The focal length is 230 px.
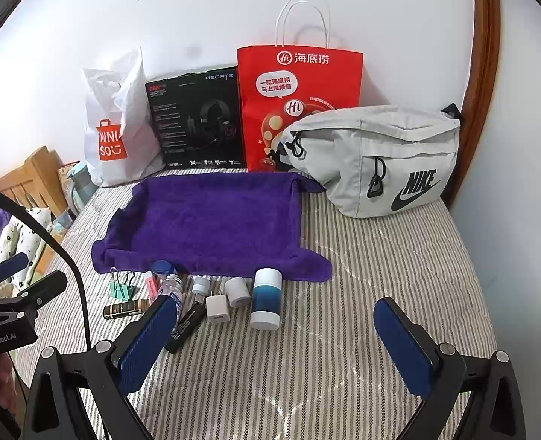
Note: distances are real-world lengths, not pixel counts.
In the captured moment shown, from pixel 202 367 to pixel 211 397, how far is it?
1.63 inches

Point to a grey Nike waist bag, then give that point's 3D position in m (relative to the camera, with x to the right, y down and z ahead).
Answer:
(376, 159), at (0.162, -0.094, 0.320)

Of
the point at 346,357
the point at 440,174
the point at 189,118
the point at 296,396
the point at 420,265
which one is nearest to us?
the point at 296,396

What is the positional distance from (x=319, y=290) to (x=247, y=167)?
1.081 ft

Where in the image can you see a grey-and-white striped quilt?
[346, 351]

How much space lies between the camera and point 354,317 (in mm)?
273

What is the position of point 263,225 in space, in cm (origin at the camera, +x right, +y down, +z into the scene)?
(-1.2, 0.9, 39.3)

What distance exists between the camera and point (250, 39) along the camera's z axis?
0.38 meters

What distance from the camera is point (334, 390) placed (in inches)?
8.11

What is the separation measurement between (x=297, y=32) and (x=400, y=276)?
19.82 inches

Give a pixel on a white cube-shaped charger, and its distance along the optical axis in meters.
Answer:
(218,309), 0.267 meters

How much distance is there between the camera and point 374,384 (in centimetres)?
20.4

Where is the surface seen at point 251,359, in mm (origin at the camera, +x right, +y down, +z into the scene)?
(-24, 167, 242)

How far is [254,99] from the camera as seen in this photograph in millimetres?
396

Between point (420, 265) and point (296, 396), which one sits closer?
point (296, 396)

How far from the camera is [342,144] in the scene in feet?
1.06

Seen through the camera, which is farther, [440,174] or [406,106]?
[406,106]

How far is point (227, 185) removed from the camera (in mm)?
457

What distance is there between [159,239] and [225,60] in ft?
1.30

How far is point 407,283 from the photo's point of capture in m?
0.30
